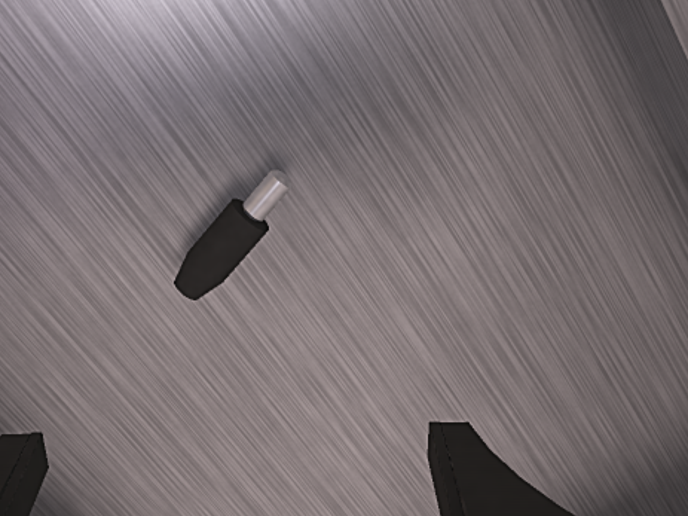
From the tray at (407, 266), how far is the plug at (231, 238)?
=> 4.2 centimetres.
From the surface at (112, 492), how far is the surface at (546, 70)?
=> 14.3 centimetres.
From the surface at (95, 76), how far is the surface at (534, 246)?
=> 10.1 centimetres.
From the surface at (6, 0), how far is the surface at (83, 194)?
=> 4.1 centimetres.
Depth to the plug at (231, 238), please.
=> 16.7 centimetres.
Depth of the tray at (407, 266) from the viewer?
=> 18.4 centimetres.
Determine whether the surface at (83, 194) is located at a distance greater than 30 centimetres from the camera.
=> Nope.
